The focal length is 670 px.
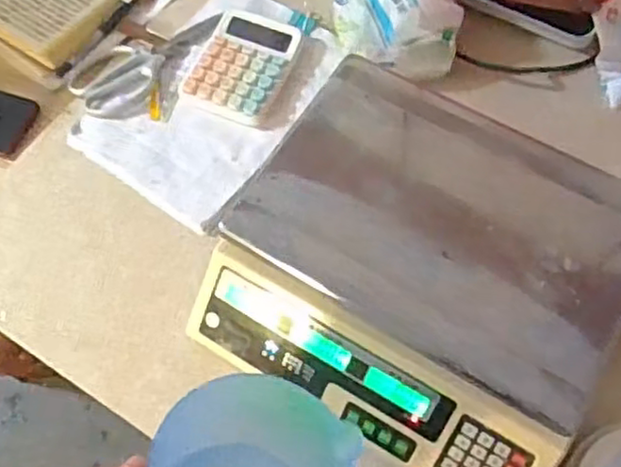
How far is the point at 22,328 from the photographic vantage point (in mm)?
685

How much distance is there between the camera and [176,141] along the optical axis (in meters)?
0.76

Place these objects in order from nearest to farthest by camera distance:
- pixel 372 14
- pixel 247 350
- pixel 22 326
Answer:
pixel 247 350
pixel 22 326
pixel 372 14

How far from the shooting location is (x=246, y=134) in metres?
0.75

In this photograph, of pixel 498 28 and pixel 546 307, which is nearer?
pixel 546 307

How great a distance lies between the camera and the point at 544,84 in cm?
81.1

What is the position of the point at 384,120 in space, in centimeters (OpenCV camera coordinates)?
(7.1, -10.9, 64.5)

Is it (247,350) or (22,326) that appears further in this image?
(22,326)

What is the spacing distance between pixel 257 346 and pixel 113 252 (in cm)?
20.7

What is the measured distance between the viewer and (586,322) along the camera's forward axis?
1.792 feet

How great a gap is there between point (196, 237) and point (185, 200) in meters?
0.04

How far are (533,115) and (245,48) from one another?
13.91 inches

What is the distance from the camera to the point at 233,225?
23.37 inches

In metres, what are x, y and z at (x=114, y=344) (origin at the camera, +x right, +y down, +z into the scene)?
(-0.196, 0.111, 0.682)

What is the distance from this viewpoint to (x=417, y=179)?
62.5cm

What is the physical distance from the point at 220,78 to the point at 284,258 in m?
0.29

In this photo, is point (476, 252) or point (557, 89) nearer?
point (476, 252)

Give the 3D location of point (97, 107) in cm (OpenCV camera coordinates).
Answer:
(-24.9, -14.8, 79.0)

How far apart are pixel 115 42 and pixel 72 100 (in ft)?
0.32

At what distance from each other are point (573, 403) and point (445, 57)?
0.42 metres

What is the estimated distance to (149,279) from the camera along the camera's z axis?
706 millimetres

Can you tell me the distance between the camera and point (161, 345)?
0.67 meters

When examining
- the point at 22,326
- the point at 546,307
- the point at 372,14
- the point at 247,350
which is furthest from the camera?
the point at 372,14
